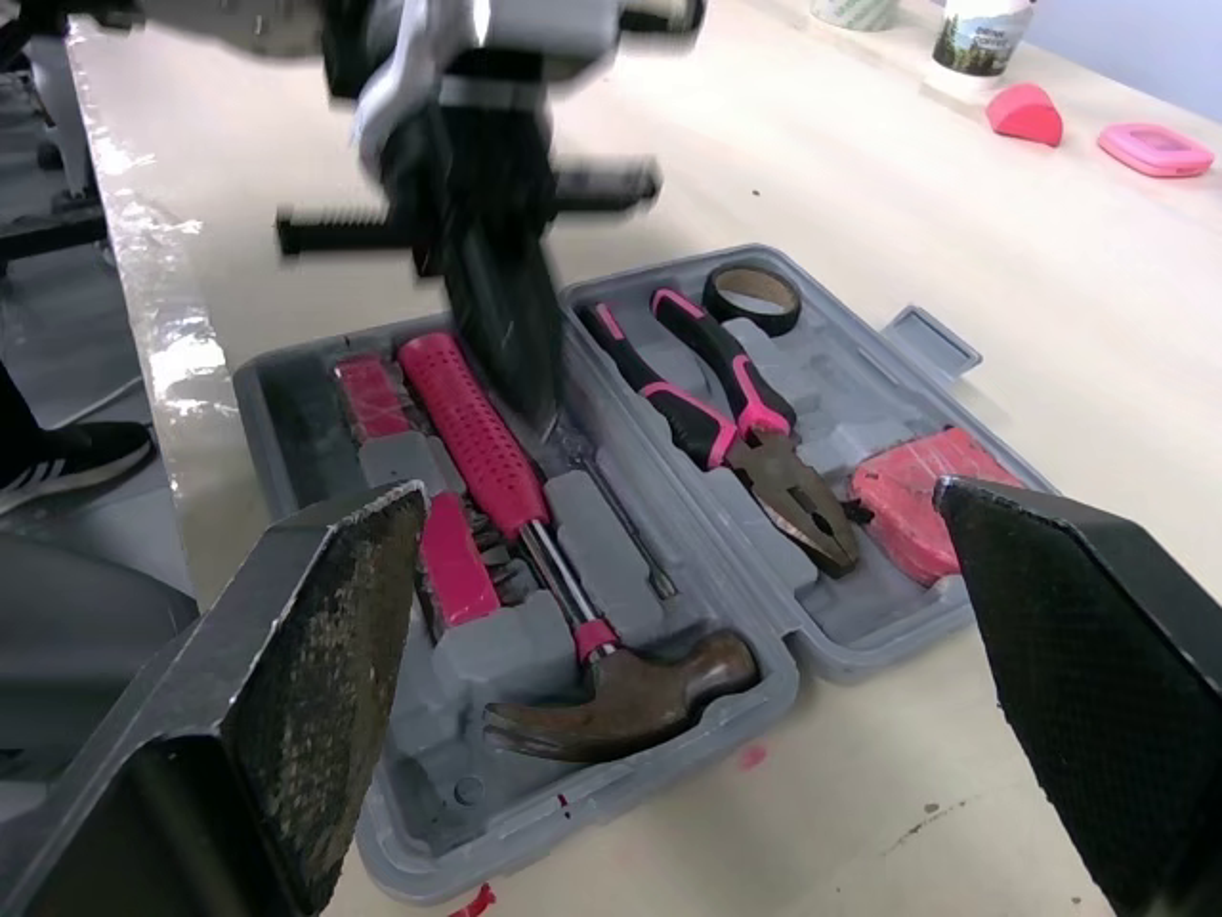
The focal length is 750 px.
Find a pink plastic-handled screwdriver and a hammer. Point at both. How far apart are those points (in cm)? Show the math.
Pink plastic-handled screwdriver: at (503, 482), depth ~ 25.0 cm
Hammer: at (646, 702), depth ~ 19.9 cm
Difference across the image ~ 7.3 cm
Depth difference = 25.0 - 19.9 = 5.1 cm
Distance = sqrt(difference across the image**2 + depth difference**2) = sqrt(7.3**2 + 5.1**2) = 8.9 cm
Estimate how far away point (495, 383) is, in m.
0.221
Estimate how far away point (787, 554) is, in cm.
24.1
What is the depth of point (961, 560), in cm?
9.7
